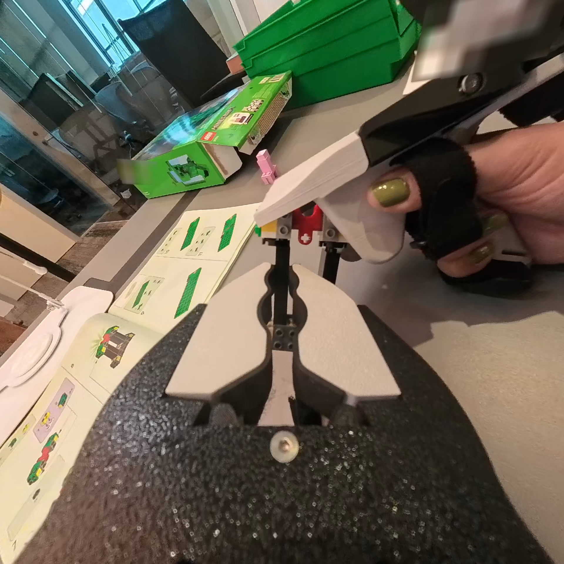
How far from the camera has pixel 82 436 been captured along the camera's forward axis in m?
0.21

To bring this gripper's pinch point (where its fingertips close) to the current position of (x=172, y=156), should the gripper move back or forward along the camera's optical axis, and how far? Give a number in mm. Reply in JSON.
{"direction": "forward", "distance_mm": 262}

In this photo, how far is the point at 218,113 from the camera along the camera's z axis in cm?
39.9

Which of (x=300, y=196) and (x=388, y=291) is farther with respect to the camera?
(x=388, y=291)

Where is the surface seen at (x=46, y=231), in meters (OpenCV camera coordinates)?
(-2.783, -0.596, 2.797)

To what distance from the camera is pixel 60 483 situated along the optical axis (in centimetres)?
19.8

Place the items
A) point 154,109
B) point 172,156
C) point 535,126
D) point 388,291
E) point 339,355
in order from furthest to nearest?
point 154,109 → point 172,156 → point 388,291 → point 535,126 → point 339,355

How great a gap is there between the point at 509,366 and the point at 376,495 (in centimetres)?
13.1

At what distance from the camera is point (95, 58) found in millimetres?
3996

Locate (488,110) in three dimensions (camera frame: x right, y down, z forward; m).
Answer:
(0.081, -0.067, 0.092)

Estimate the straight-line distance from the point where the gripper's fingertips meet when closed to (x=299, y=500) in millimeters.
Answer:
113

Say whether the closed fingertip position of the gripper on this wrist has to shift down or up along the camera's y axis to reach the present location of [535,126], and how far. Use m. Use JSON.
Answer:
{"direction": "up", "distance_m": 0.054}

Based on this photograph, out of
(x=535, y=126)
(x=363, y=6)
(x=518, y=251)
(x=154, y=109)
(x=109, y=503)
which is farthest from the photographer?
(x=154, y=109)

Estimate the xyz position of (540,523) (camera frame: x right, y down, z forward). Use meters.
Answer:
(0.103, 0.096, 0.094)

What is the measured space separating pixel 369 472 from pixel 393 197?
0.09 meters

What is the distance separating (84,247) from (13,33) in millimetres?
3737

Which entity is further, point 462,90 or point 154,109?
point 154,109

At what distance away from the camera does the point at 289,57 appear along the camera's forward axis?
40.5 centimetres

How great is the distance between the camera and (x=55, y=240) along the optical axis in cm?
287.3

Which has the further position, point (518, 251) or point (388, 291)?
point (388, 291)

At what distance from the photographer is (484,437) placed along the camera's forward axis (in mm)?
113

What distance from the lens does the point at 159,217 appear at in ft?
1.50

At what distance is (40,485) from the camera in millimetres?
206

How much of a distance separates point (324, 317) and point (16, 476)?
34.3 centimetres

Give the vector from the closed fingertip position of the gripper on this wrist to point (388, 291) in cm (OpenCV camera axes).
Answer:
(7.9, 1.6, 3.2)

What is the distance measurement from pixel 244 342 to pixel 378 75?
1.561ft

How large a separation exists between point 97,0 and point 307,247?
6.17m
